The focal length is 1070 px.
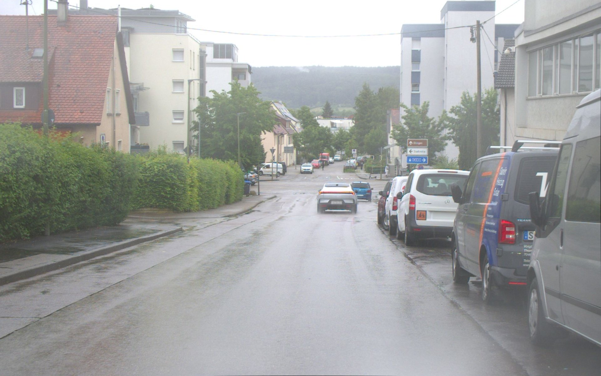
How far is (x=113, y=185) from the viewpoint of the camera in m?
29.6

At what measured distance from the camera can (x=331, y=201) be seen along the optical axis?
53016 mm

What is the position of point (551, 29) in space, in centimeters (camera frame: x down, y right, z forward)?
(-539, 889, 3766)

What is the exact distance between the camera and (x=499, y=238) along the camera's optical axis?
12999 mm

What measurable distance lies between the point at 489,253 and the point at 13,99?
130 ft

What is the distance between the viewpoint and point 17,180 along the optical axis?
69.0 feet

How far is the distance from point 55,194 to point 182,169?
923 inches

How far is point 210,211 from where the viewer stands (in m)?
50.7

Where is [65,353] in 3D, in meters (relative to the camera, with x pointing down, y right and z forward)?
(1.46, -2.03, 9.32)

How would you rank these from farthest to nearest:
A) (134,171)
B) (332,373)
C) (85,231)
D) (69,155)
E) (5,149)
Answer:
(134,171), (85,231), (69,155), (5,149), (332,373)

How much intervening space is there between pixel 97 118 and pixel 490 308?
38.2 metres

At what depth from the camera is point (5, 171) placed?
20.2 metres

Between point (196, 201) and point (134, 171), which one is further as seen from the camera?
point (196, 201)

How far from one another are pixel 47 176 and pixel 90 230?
16.3 feet

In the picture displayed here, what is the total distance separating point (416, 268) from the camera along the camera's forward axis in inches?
1022

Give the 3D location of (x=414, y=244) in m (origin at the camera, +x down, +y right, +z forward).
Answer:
(1.49, 2.91, 26.88)

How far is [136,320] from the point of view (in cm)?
1152

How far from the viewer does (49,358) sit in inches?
361

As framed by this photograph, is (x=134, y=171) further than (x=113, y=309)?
Yes

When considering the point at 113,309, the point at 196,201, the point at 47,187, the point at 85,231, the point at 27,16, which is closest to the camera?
the point at 113,309

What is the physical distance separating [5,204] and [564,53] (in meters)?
23.2

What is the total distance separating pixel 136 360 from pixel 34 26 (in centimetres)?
4630

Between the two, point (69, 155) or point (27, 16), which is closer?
point (69, 155)
